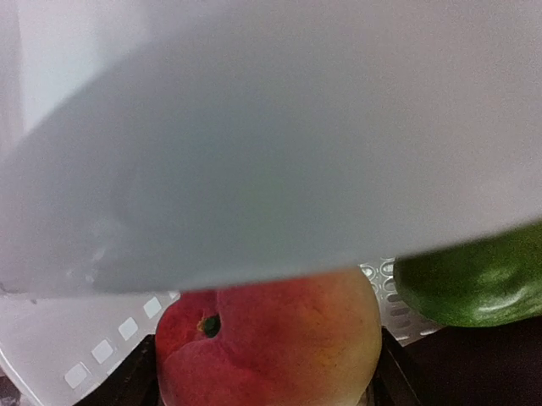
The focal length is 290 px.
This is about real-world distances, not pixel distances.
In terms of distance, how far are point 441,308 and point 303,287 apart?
0.169 feet

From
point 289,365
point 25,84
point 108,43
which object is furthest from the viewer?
point 25,84

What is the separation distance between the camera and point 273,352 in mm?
68

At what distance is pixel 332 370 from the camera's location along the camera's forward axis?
2.54 inches

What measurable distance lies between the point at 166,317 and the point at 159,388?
0.076 ft

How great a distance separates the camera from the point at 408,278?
9.4 cm

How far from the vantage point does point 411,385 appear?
5.6cm

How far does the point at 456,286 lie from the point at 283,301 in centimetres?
5.6

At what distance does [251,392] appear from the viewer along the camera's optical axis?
63mm

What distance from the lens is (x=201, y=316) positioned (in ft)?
0.261

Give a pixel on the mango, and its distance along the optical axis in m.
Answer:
(474, 279), 0.071 m

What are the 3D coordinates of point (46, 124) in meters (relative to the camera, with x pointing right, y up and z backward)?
(-0.144, 0.052, -0.150)

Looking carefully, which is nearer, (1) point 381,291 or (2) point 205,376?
(2) point 205,376

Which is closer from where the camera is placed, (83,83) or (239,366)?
(239,366)

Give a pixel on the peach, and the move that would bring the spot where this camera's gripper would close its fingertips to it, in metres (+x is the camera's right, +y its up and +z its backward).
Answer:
(271, 338), offset (0.002, 0.017, 0.024)

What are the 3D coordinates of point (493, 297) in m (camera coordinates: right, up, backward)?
(0.071, -0.029, -0.068)

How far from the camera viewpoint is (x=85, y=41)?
12.5 cm

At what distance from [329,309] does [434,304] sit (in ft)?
0.141

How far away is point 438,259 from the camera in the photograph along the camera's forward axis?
0.081 meters
